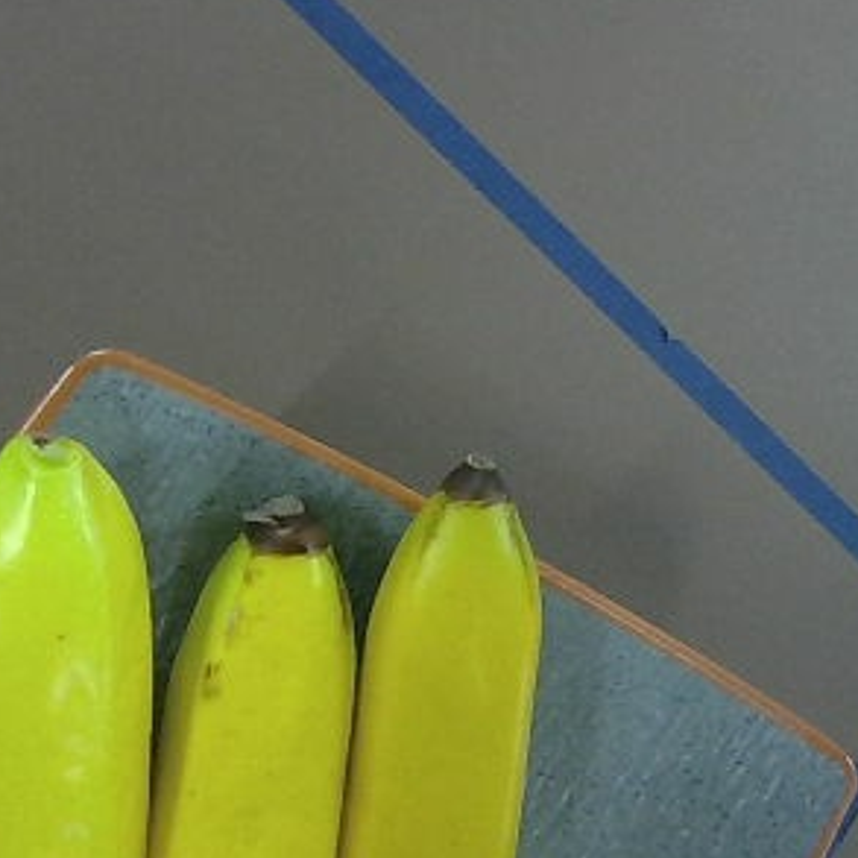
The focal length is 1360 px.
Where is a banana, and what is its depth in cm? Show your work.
Position in the image: (455, 631)
Edges: (354, 751), (523, 769)
Apparent size = √((523 - 354)² + (769 - 751)²) = 170 px
Physical size ≈ 3.5 cm
Distance = focal length × physical size / apparent size = 1360 × 3.5 / 170 = 28.0 cm
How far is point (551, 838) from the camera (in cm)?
31.9
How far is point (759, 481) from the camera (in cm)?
39.6
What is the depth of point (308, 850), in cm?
27.5
